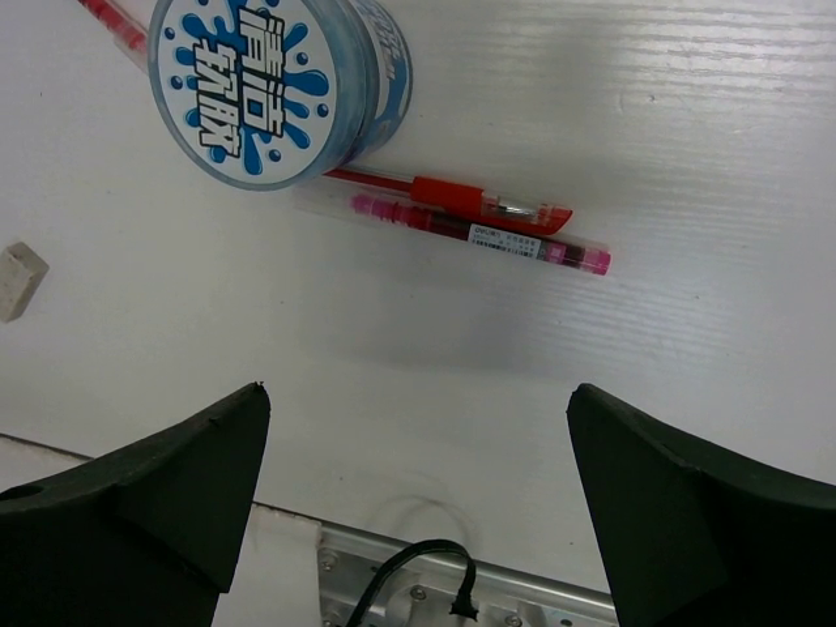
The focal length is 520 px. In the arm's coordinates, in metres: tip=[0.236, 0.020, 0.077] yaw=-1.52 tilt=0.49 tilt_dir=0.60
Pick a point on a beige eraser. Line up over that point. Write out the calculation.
Beige eraser: at (24, 268)
Where the gripper would land: (476, 281)
Gap right in the picture: about -0.255 m
Gap up in the picture: about -0.011 m (measured in the arm's xy plane; from this camera angle, the point appears above the landing spot)
Picture right, in the arm's axes = (cos(yaw), sin(yaw)) = (cos(-1.52), sin(-1.52)) = (0.051, -0.999)
Picture up, in the arm's axes = (-sin(yaw), cos(yaw)) = (0.999, 0.051)
Move = gap right * picture right + gap up * picture up = -0.255 * (0.051, -0.999) + (-0.011) * (0.999, 0.051) = (-0.024, 0.254) m
New position = tip + move = (0.236, 0.020) + (-0.024, 0.254) = (0.212, 0.274) m
Length of the move = sqrt((-0.024)^2 + 0.254^2) = 0.255 m
Lined up already (within 0.02 m)? 0.255 >= 0.02, so no
